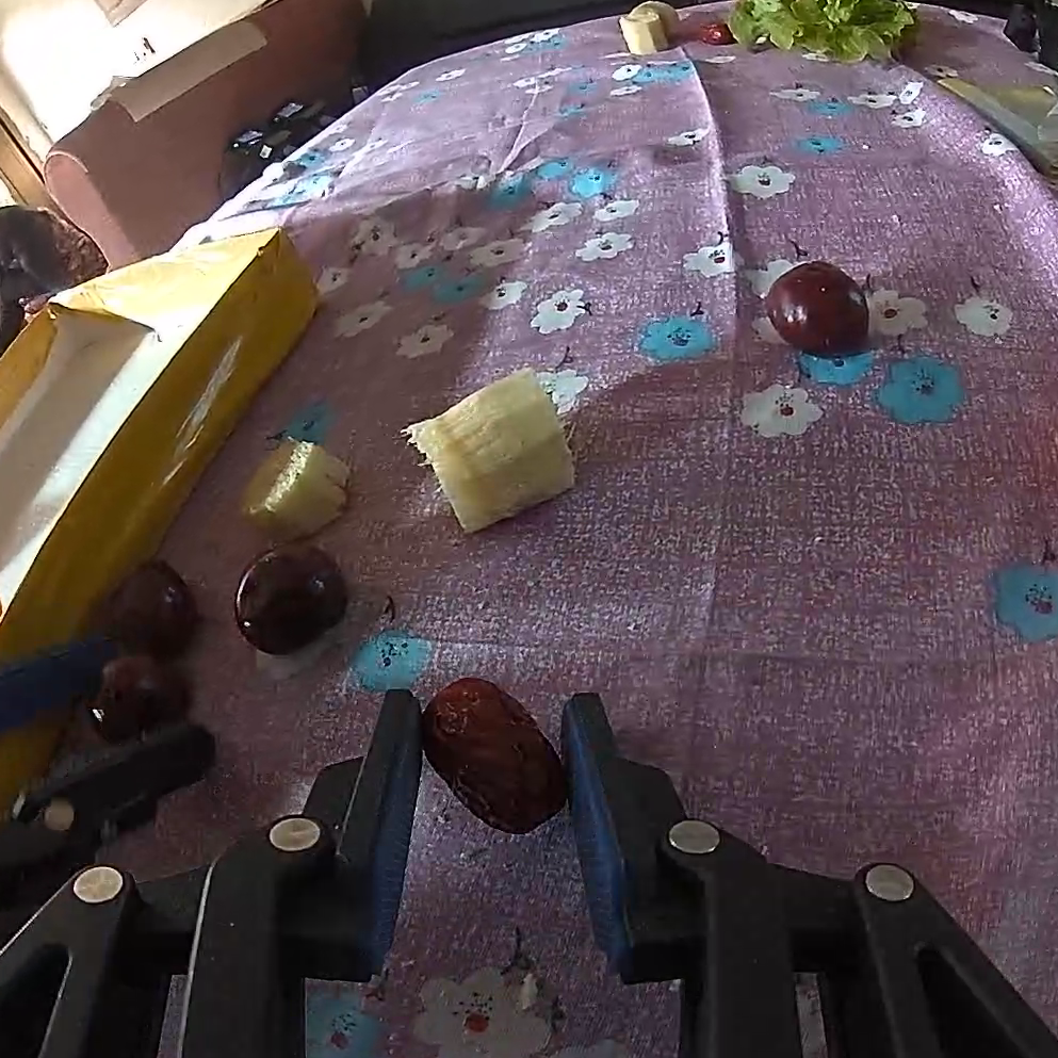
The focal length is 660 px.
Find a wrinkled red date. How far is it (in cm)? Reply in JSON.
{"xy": [494, 753], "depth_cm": 10.5}
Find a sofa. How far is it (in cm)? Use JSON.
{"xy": [197, 93], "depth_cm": 105.2}
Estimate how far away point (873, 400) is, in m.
0.142
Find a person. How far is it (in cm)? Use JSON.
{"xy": [3, 255], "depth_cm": 156.6}
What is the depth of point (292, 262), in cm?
24.9
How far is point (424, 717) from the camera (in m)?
0.115
